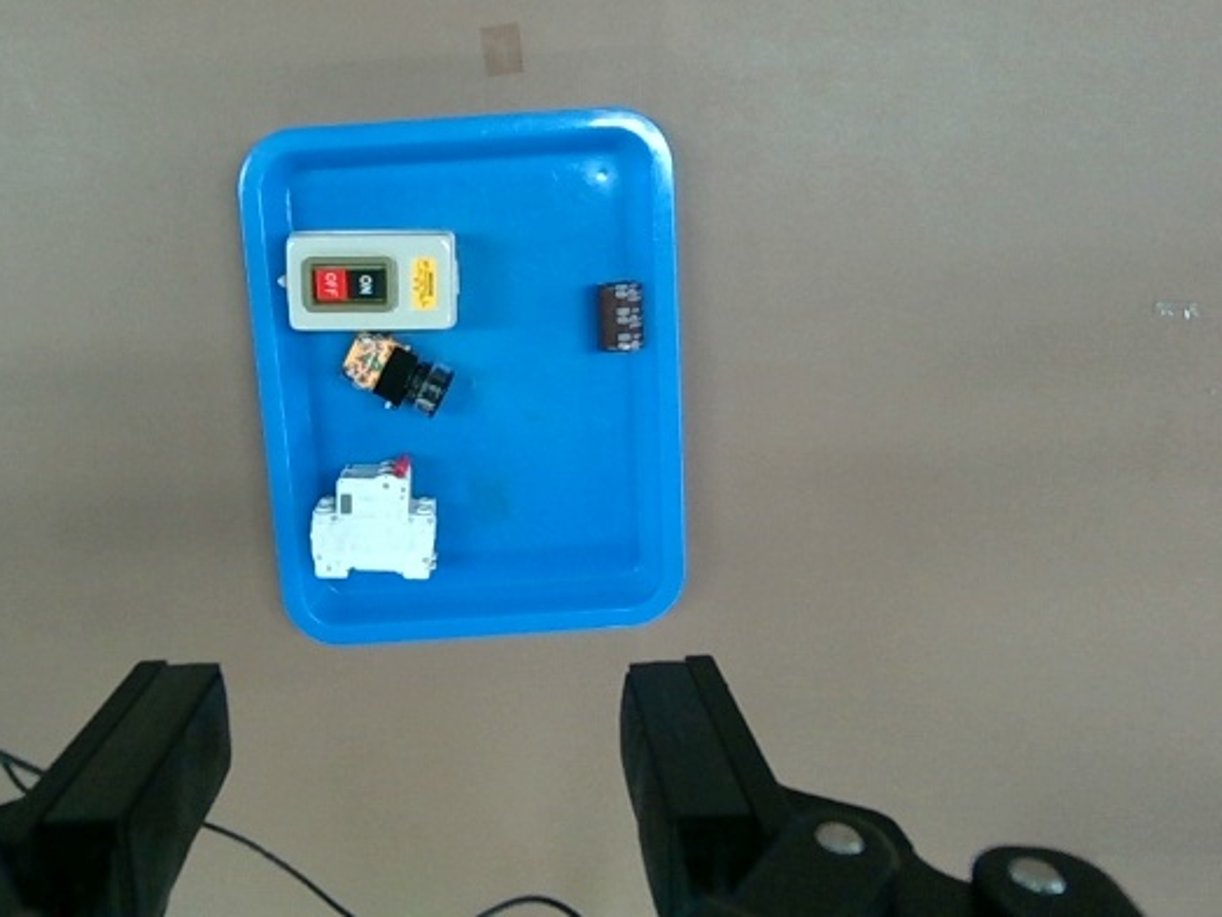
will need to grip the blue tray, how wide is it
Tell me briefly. The true width of the blue tray is 260 mm.
